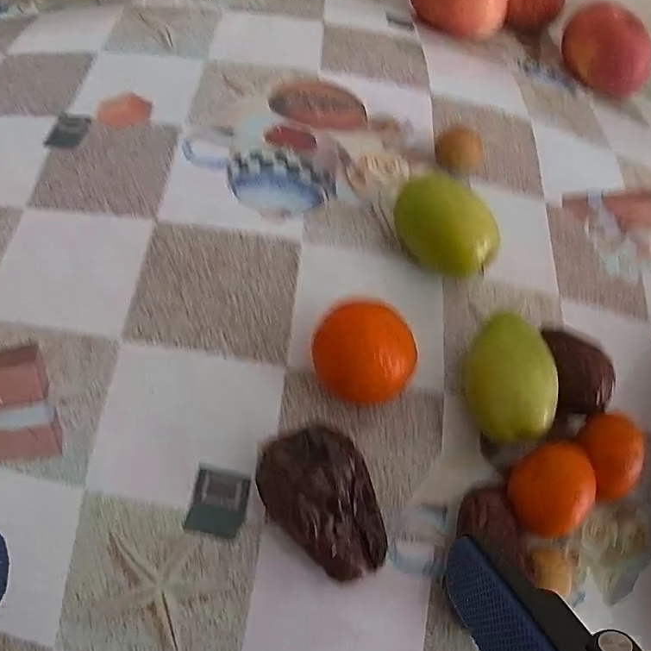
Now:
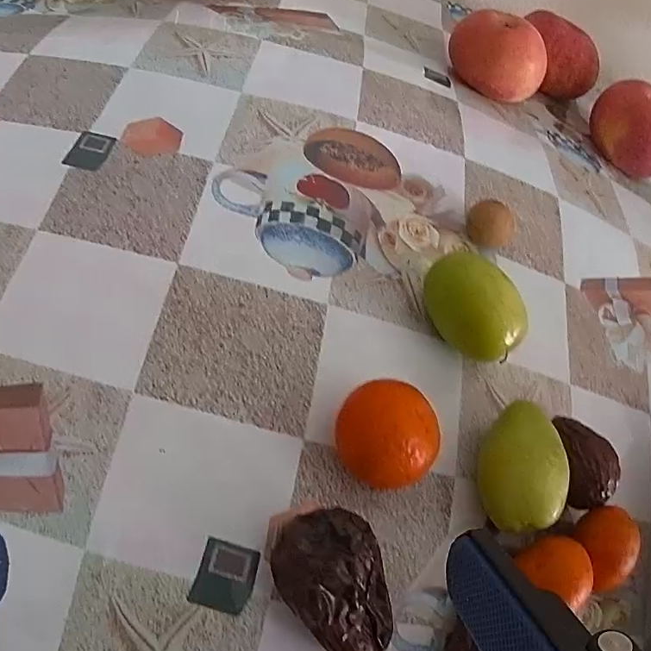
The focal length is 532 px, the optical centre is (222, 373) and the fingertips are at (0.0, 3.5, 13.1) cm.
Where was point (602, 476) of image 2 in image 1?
[594, 380]
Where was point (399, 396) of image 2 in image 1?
[369, 312]
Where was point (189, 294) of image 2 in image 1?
[168, 246]
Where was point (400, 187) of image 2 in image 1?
[367, 126]
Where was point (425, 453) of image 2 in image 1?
[400, 364]
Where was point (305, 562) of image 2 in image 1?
[286, 475]
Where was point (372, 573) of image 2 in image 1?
[355, 483]
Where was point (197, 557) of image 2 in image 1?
[189, 486]
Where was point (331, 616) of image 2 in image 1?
[317, 528]
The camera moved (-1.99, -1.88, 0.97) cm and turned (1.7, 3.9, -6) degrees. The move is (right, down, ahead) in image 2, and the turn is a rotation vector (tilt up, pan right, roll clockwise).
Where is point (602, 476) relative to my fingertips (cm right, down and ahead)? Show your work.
In image 1: (594, 380)
Lens distortion: too large to triangulate
Depth ≈ 17.1 cm
Right of the camera ≈ 15.3 cm
Down from the camera ≈ 4.1 cm
From the fingertips = (right, down, depth) - fingertips = (15.3, 4.1, 17.1) - (0.0, 3.5, 13.1) = (15.3, 0.6, 4.0) cm
Between the fingers? no
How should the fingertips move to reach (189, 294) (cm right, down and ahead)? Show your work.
In image 1: (168, 246)
Lens distortion: small
With the camera's turn undone = (168, 246) rotated by (-1.7, -3.9, 6) degrees = (144, 255)
Shift in x = 144 - 189 = -45 px
Pixels from centre = 144 - 222 = -78 px
Depth = (focal length · move right - pixels from centre · move ahead) / shift = (532 · (-1.99) - (-78) · 0.97) / (-45) = (-1058.68 - (-75.66)) / (-45) = -983.02 / (-45) = 21.8 cm
Right of the camera = (x - centre x) · depth / focal length = (189 - 222) · 21.8 / 532 = -1.4 cm
Down from the camera = (y - centre y) · depth / focal length = (294 - 373) · 21.8 / 532 = -3.2 cm
From the fingertips = (right, down, depth) - fingertips = (-1.4, -3.2, 21.8) - (0.0, 3.5, 13.1) = (-1.4, -6.7, 8.7) cm
Between the fingers? no
